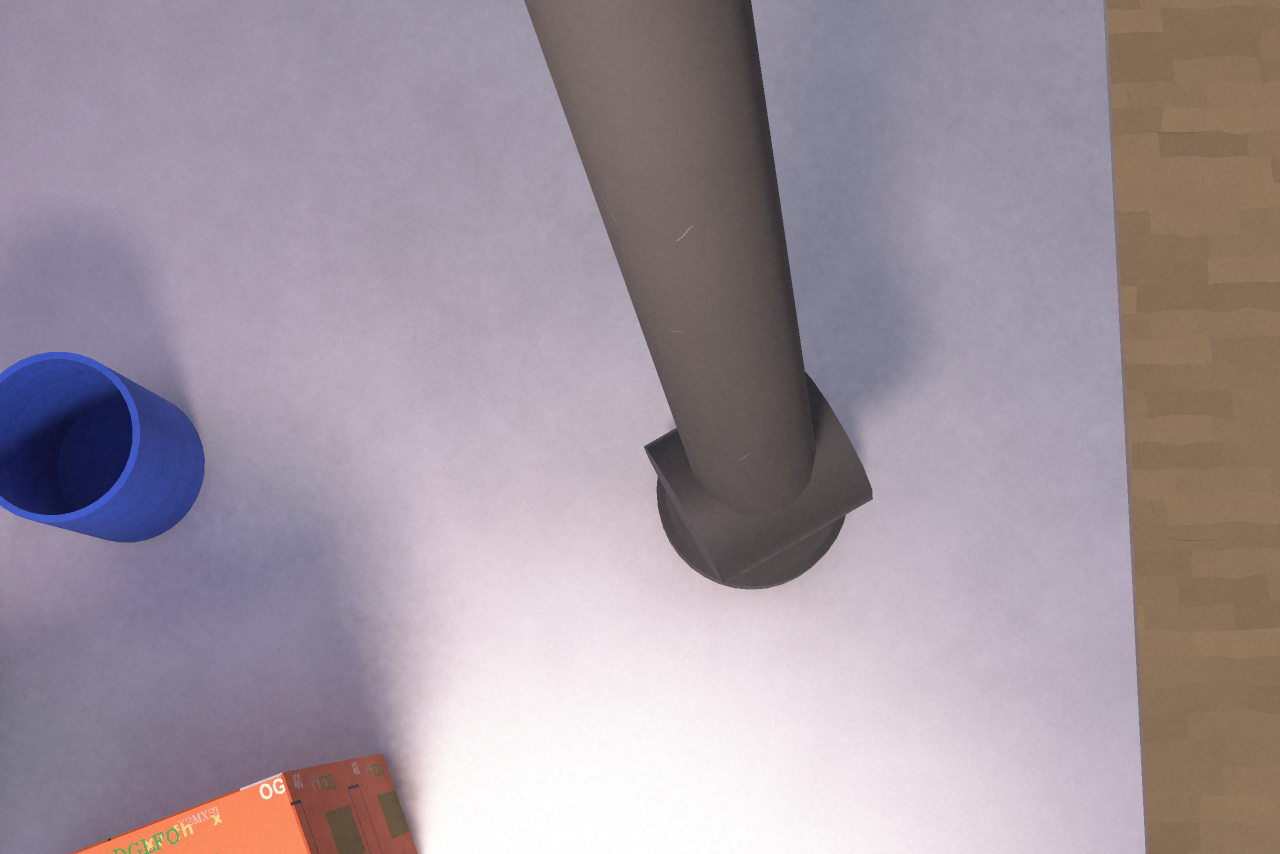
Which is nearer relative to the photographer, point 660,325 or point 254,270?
point 660,325

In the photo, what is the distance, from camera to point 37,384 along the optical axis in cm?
81.2

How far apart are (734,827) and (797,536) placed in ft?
0.53

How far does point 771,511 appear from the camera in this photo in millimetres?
745

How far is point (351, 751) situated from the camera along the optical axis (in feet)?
2.83

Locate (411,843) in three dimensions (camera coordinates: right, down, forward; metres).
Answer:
(-0.101, 0.184, 0.847)

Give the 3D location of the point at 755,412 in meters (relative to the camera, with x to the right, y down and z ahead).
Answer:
(0.038, -0.005, 0.636)

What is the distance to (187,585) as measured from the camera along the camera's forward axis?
874 mm

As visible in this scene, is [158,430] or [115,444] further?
[115,444]

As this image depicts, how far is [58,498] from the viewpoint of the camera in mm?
867

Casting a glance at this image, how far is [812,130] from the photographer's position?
0.90 metres

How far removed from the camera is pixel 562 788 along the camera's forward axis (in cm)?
85.7

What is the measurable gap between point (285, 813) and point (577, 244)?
0.34m

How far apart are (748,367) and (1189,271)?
4.281 ft

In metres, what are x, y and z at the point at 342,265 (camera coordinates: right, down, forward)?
(-0.138, -0.075, 0.893)

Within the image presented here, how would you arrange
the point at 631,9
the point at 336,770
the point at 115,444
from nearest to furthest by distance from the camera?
the point at 631,9, the point at 336,770, the point at 115,444

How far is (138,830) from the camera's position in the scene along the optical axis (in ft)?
2.13

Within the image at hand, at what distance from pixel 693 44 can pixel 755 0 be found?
509 millimetres

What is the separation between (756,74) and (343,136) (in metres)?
0.48

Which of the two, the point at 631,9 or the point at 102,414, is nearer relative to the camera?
the point at 631,9

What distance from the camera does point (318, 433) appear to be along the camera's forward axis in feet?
2.89

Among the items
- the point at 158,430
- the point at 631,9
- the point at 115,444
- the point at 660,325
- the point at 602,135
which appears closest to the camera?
the point at 631,9

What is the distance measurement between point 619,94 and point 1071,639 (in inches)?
19.95
